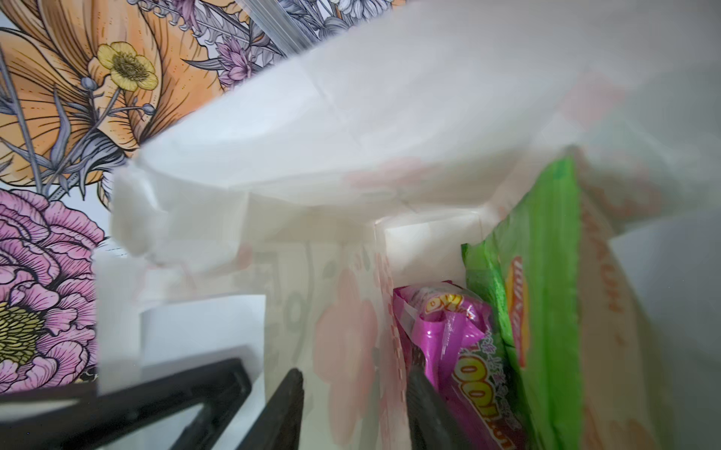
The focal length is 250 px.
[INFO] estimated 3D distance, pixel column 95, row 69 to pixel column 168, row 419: 473 millimetres
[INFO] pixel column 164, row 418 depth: 79 millimetres
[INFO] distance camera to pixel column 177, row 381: 81 millimetres
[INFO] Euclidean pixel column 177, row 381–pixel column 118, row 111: 457 millimetres
